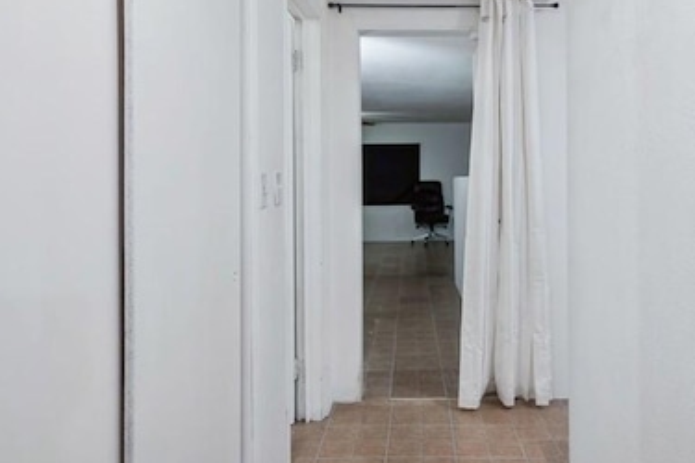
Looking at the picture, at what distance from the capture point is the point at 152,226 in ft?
3.88

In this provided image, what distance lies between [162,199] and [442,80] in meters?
5.09

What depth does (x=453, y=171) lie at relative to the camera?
35.7ft

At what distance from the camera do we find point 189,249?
1.37 metres

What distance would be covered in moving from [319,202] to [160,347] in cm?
204

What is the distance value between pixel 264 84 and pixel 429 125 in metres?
9.26

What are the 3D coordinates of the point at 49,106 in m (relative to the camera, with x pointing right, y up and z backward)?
(-0.43, 0.19, -0.90)

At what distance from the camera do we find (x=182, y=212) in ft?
4.35

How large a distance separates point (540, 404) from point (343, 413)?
3.61 feet

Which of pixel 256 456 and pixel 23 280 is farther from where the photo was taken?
pixel 256 456

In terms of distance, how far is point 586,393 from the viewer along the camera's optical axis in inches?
78.7

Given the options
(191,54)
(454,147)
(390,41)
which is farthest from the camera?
(454,147)

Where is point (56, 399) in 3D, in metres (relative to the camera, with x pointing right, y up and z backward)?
(-0.43, -0.25, -0.97)

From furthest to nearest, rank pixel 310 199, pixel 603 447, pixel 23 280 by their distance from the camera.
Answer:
1. pixel 310 199
2. pixel 603 447
3. pixel 23 280

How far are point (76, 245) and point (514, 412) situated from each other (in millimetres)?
2799

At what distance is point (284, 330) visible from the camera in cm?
234

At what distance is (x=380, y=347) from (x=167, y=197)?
354 centimetres

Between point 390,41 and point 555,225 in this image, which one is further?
point 390,41

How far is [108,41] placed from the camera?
1061 millimetres

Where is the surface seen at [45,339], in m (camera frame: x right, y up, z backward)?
(-0.43, -0.15, -0.93)

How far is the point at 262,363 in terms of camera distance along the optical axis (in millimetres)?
1973

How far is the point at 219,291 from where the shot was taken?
159 cm

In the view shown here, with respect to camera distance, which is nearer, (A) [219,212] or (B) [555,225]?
(A) [219,212]
